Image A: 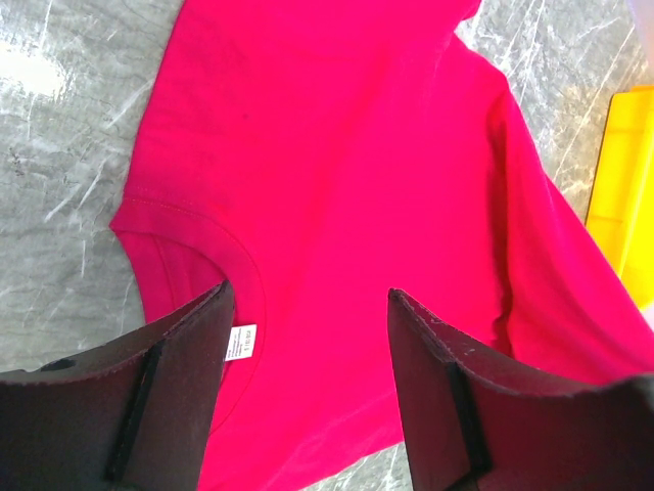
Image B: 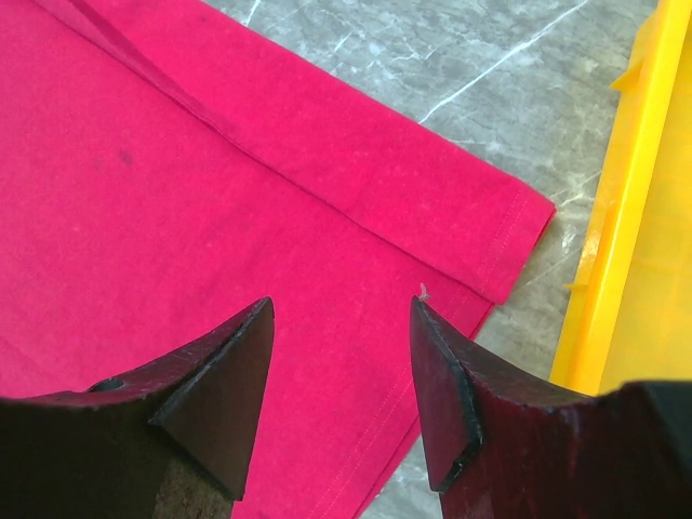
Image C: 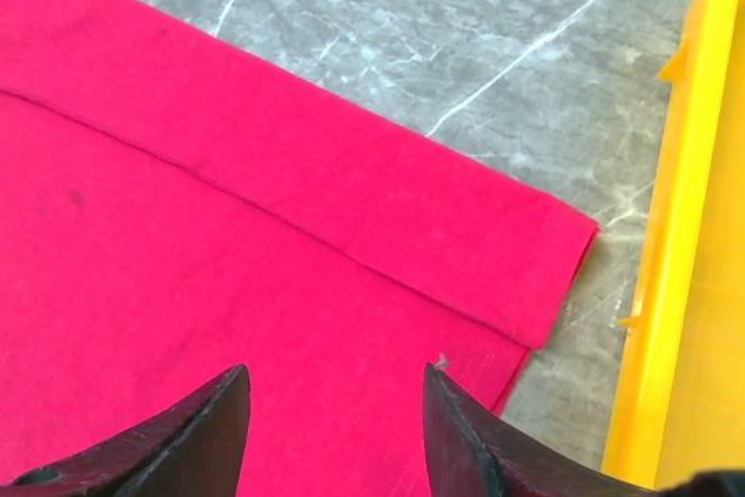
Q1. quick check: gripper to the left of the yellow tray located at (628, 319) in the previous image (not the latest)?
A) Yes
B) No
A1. A

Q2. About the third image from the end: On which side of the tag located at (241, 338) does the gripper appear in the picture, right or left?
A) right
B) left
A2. A

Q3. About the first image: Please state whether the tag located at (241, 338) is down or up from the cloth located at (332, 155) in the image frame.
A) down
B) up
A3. A

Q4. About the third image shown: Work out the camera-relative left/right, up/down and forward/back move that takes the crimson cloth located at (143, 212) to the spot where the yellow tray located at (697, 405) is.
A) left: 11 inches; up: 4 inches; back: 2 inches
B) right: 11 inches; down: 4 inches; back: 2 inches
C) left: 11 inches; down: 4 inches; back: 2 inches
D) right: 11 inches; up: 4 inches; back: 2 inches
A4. B

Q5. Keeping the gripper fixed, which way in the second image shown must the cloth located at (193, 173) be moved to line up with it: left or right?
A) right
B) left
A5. A

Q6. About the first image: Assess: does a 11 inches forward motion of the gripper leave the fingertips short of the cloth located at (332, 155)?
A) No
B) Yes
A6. A

